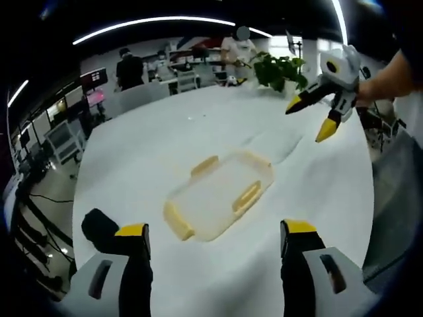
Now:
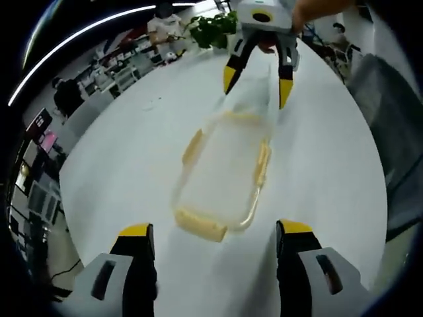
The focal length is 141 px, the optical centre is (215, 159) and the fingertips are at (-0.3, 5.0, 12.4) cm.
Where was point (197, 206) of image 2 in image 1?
[183, 208]
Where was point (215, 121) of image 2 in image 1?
[234, 154]
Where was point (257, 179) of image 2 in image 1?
[236, 210]
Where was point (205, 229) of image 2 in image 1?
[178, 225]
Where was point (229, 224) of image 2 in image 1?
[197, 231]
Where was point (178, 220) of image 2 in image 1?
[165, 210]
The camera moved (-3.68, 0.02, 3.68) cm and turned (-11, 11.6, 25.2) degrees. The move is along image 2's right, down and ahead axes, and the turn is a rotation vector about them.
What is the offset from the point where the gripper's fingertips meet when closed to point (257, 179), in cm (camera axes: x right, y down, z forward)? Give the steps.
In image 1: (236, 210)
Lens distortion: small
Without the rotation = (236, 210) rotated by (11, -11.6, -25.2) degrees = (221, 174)
Shift in x = 221 - 257 = -36 px
Pixels from centre = 221 - 215 = 6 px
Depth = (focal length × move right - pixels from centre × move ahead) / shift = (141 × (-3.68) - 6 × 3.68) / (-36) = (-518.88 - 22.08) / (-36) = -540.96 / (-36) = 15.0 cm
Right of the camera ≈ 4.7 cm
Down from the camera ≈ 2.3 cm
From the fingertips = (right, down, depth) - fingertips = (4.7, 2.3, 15.0) - (-0.3, 5.0, 12.4) = (5.0, -2.7, 2.6) cm
Would the fingertips close on that exact spot? no
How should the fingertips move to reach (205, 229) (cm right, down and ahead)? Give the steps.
In image 1: (178, 225)
Lens distortion: small
Without the rotation = (178, 225) rotated by (11, -11.6, -25.2) degrees = (177, 213)
Shift in x = 177 - 205 = -28 px
Pixels from centre = 177 - 215 = -38 px
Depth = (focal length × move right - pixels from centre × move ahead) / shift = (141 × (-3.68) - (-38) × 3.68) / (-28) = (-518.88 - (-139.84)) / (-28) = -379.04 / (-28) = 13.5 cm
Right of the camera ≈ -1.0 cm
Down from the camera ≈ 7.4 cm
From the fingertips = (right, down, depth) - fingertips = (-1.0, 7.4, 13.5) - (-0.3, 5.0, 12.4) = (-0.7, 2.4, 1.1) cm
Would the fingertips close on that exact spot? no
